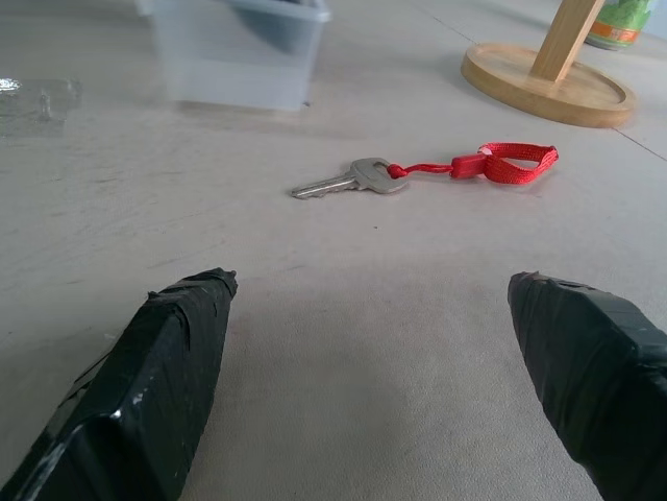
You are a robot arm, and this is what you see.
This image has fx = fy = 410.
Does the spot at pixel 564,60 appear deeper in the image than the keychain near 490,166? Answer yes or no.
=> Yes
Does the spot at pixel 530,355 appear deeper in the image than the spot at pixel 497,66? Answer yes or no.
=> No
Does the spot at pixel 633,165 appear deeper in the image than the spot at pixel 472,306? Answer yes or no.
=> Yes
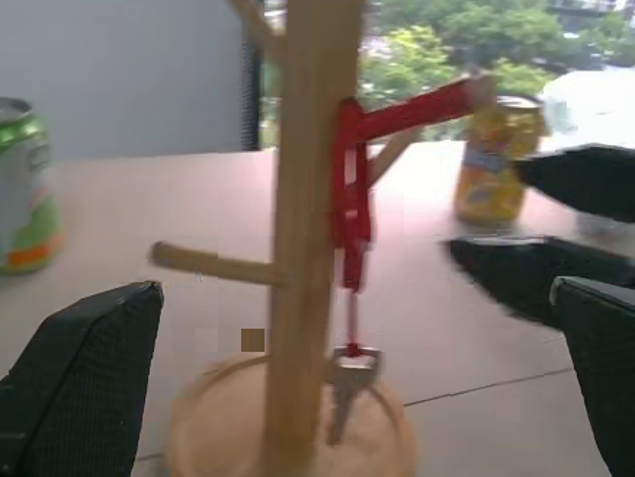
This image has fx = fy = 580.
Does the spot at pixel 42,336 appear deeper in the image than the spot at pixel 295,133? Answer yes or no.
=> No
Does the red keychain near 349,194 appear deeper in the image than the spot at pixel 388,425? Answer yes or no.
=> No
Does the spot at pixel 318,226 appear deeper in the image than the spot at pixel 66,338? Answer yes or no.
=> Yes
